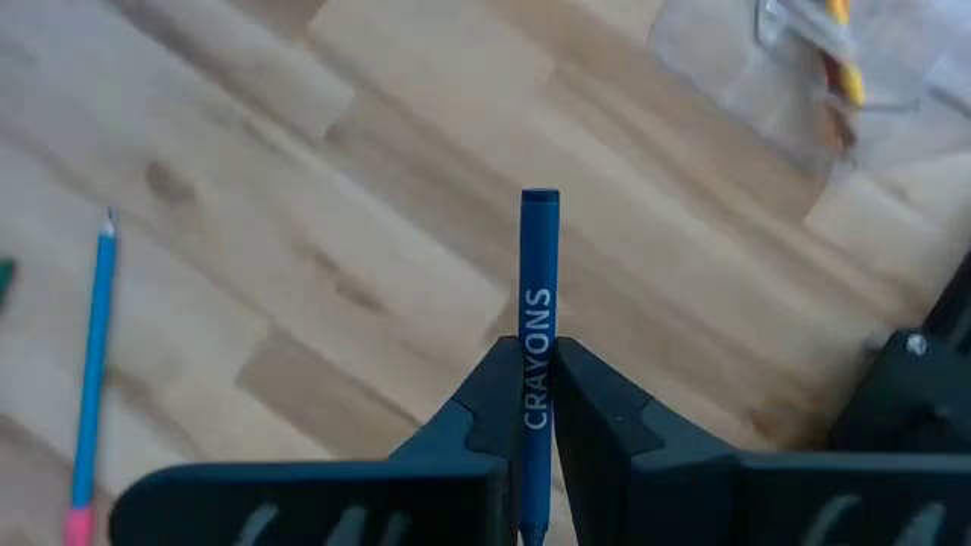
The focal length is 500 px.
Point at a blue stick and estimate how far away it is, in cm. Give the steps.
Position in the image: (99, 320)
Opposite edges: (80, 509), (110, 212)
Apparent span = sqrt((110 - 80)^2 + (509 - 212)^2) = 299 px
Real span ≈ 16.6 cm
Distance from the camera = focal length * real span / apparent span = 500 * 16.6 / 299 = 27.8 cm
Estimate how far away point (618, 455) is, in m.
0.06
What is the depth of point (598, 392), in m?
0.08
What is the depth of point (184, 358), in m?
0.28
